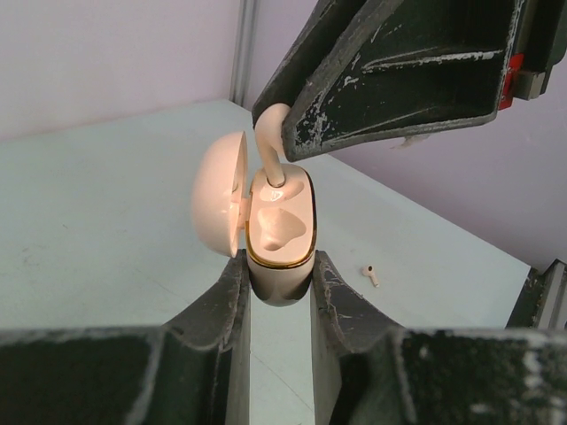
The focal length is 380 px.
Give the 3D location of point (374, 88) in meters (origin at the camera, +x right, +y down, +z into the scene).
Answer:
(0.030, -0.040, 0.124)

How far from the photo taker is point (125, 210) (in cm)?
50.9

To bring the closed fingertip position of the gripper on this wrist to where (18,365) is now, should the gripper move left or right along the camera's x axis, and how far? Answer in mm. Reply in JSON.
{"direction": "left", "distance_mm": 24}

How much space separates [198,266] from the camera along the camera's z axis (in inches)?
17.81

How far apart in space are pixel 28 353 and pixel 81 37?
0.699 meters

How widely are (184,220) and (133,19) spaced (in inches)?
14.91

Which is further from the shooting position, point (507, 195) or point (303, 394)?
point (507, 195)

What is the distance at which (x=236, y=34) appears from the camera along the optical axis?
2.697 ft

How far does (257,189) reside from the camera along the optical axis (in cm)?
12.8

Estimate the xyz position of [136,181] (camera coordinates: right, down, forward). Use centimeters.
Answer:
(-21.5, -4.6, 56.5)

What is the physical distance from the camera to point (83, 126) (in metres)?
0.665

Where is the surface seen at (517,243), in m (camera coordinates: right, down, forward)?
(0.395, 0.053, 0.627)

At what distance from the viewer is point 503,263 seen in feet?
1.867

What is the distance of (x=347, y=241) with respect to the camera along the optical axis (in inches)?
21.33

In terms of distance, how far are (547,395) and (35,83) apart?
71.6 centimetres

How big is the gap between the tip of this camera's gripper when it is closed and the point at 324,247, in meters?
0.377

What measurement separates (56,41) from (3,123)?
0.485 ft

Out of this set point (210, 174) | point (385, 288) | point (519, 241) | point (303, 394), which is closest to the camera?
point (210, 174)

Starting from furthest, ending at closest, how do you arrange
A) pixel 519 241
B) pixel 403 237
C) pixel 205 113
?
pixel 205 113 → pixel 519 241 → pixel 403 237

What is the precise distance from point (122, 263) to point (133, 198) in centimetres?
12.5

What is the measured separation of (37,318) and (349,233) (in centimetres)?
38.9

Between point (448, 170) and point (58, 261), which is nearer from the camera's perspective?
point (58, 261)

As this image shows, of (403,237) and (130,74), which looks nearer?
(403,237)

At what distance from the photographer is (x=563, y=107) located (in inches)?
20.62

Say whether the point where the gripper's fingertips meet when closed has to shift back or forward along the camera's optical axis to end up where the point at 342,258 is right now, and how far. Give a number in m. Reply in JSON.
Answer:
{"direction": "forward", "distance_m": 0.363}

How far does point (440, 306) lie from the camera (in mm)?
473

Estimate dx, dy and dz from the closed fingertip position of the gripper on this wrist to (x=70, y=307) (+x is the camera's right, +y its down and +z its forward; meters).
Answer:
(-0.211, 0.076, 0.228)
